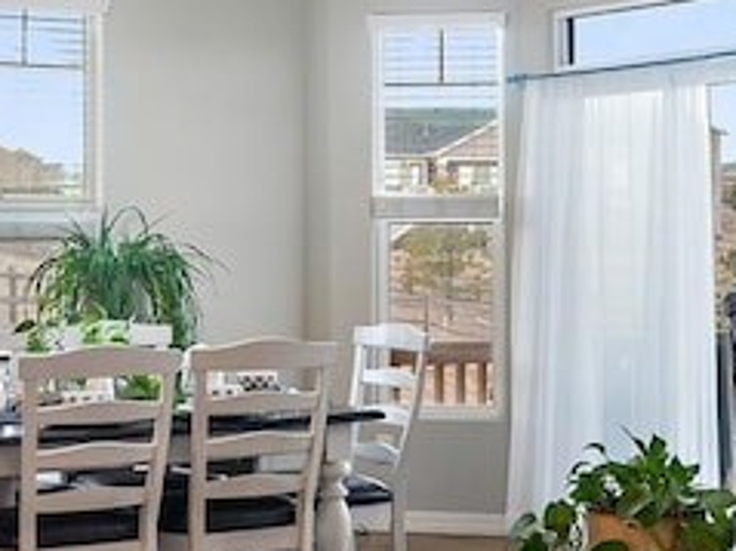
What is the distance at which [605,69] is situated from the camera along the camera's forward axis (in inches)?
299

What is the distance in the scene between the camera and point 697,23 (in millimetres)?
7358

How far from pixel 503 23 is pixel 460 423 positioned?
5.69 feet

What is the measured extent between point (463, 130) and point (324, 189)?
2.19ft

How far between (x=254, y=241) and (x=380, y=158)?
667mm

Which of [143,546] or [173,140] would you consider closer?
[143,546]

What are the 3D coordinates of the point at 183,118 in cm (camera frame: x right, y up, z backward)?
(-80, 68, -812)

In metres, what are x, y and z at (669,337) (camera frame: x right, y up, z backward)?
(1.17, -0.24, -7.34)

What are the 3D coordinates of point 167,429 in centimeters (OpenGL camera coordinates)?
(-57, -44, -540)

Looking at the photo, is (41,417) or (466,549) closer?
(41,417)

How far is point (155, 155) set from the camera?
8.06 m

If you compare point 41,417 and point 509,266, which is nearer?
point 41,417

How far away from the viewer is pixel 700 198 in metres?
7.22

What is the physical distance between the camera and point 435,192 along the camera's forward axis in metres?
8.21

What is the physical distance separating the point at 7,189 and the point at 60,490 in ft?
8.39

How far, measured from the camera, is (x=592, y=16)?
786cm

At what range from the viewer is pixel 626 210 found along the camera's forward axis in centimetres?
751

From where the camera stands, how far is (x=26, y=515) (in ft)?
17.2

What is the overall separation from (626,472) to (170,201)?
167 inches

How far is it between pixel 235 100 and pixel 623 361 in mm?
2070

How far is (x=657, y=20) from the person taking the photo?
296 inches
